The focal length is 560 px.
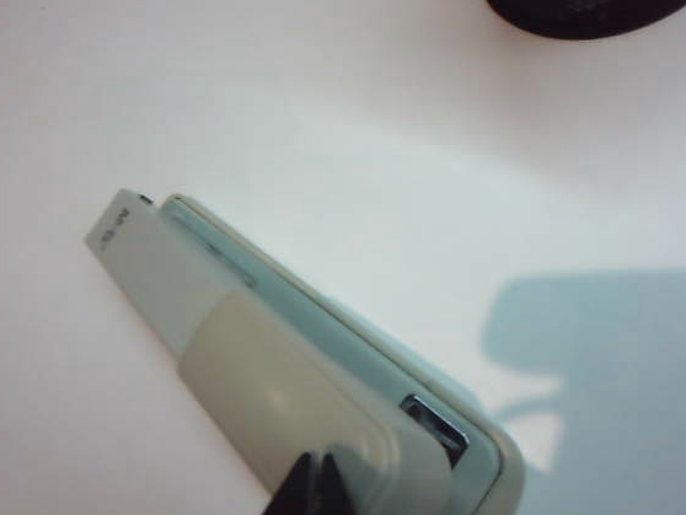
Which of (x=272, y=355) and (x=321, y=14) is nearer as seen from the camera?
(x=272, y=355)

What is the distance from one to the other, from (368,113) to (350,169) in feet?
0.070

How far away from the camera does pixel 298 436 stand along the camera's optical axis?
4.43 inches

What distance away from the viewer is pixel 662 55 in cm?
15.7

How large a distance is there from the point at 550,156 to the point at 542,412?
73 millimetres

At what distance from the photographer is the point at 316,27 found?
217 mm

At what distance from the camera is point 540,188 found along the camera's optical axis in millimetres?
162

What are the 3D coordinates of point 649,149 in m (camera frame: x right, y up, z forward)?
(0.085, 0.030, 0.152)

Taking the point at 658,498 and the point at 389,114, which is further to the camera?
the point at 389,114

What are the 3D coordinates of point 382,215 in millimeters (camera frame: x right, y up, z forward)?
(13, 14, 182)

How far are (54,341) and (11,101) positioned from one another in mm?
138

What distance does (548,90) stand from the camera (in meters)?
0.169

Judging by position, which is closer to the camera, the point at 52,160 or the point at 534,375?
the point at 534,375

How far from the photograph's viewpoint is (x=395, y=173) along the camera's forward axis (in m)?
0.184

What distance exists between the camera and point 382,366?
0.160 metres

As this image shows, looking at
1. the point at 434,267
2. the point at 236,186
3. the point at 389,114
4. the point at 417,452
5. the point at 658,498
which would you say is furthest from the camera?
the point at 236,186

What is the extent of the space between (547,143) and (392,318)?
0.070 m

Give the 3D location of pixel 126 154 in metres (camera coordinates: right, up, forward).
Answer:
(-0.092, 0.044, 0.243)

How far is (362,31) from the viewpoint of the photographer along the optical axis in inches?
8.14

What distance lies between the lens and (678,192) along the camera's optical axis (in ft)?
0.478

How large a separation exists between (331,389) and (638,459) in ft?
0.262

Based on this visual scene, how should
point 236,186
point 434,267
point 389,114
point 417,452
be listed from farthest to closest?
1. point 236,186
2. point 389,114
3. point 434,267
4. point 417,452
